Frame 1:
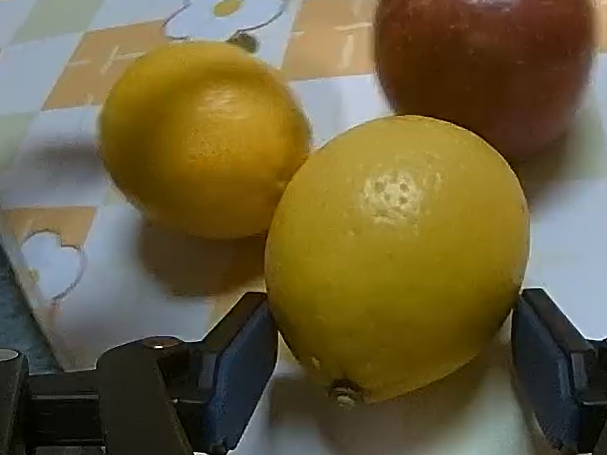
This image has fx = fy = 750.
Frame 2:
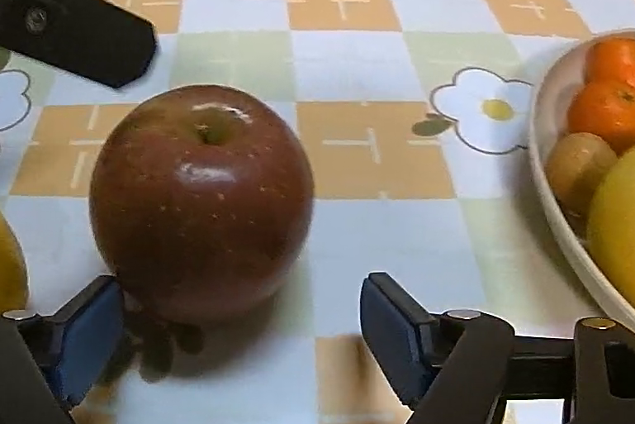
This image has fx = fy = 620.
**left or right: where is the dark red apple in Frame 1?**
Right

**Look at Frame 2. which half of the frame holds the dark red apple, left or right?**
Left

